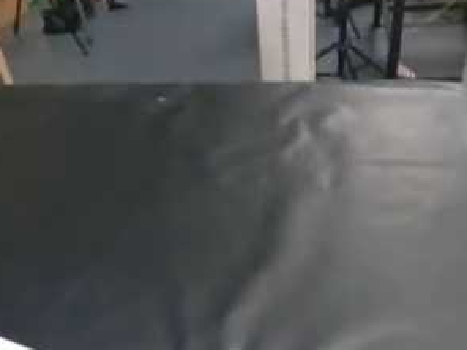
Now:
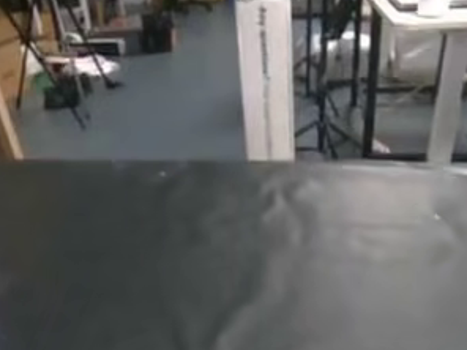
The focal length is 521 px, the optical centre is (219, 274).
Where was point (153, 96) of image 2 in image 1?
[161, 19]
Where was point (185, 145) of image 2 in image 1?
[195, 72]
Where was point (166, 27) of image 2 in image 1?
out of view
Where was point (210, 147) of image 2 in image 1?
[222, 74]
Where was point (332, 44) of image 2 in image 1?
out of view
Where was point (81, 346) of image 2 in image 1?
[54, 320]
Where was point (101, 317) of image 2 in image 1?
[81, 282]
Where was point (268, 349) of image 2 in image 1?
[291, 326]
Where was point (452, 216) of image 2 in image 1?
out of view
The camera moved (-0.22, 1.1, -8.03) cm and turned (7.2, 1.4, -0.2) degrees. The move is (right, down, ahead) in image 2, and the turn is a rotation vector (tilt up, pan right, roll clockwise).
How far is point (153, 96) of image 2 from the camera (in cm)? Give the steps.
In image 1: (161, 19)
Lens distortion: small
With the camera's turn undone = (161, 19) rotated by (-7.2, -1.4, 0.2) degrees = (152, 95)
Parallax in x = 152 − 153 = -1 px, too small to triangulate
Depth ≈ 369.0 cm
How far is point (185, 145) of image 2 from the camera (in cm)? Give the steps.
In image 1: (195, 72)
Lens distortion: small
With the camera's turn undone = (195, 72) rotated by (-7.2, -1.4, 0.2) degrees = (184, 144)
Parallax in x = 184 − 185 = -1 px, too small to triangulate
Depth ≈ 288.4 cm
